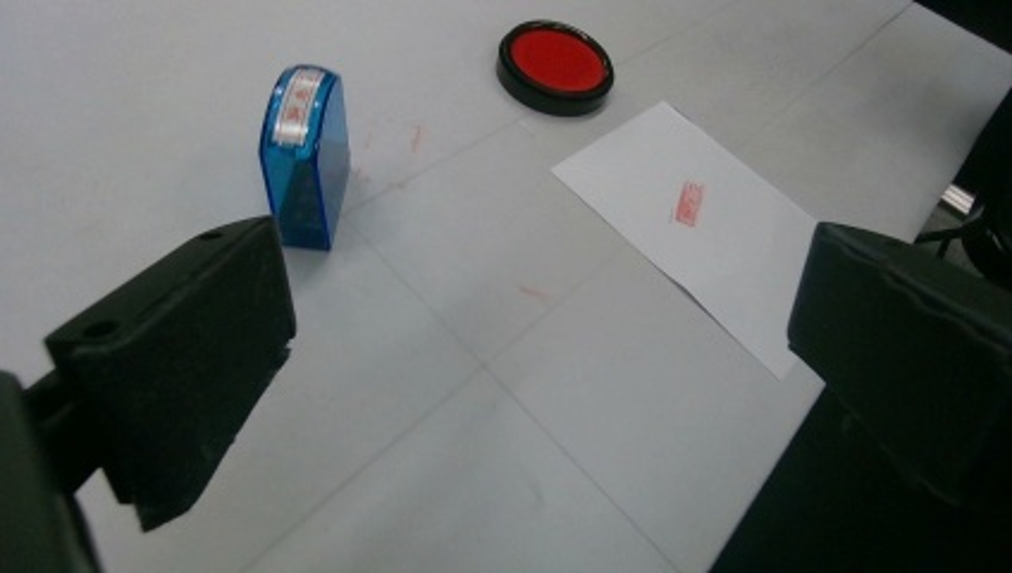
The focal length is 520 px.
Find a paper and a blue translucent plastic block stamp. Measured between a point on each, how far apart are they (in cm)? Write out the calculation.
Paper: pixel (698, 211), depth ≈ 27.3 cm
Blue translucent plastic block stamp: pixel (304, 137), depth ≈ 17.5 cm
Difference in the image plane ≈ 17.0 cm
Depth difference = 27.3 - 17.5 = 9.8 cm
Distance = √(difference in the image plane² + depth difference²) = √(17.0² + 9.8²) = 19.6 cm
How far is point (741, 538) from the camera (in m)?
0.203
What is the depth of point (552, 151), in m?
0.274
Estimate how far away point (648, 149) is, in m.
0.290
